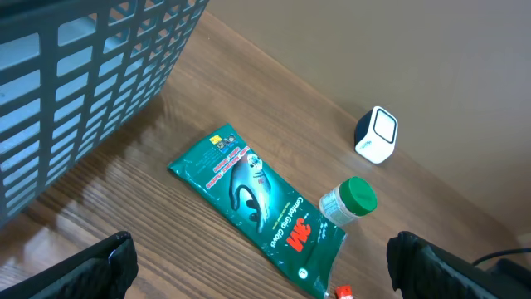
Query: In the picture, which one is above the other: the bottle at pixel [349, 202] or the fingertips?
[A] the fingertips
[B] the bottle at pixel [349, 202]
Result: B
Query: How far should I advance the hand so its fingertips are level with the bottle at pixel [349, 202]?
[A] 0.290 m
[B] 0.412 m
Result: A
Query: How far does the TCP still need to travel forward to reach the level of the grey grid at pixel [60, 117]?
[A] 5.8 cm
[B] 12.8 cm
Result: B
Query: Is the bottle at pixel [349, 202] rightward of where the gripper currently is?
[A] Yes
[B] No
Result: A
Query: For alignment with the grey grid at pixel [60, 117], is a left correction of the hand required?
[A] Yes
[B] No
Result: A
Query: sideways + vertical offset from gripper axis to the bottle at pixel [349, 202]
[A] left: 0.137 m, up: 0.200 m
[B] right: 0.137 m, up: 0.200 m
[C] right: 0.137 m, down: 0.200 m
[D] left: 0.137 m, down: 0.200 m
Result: C
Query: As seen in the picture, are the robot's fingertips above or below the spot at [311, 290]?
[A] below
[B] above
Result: B
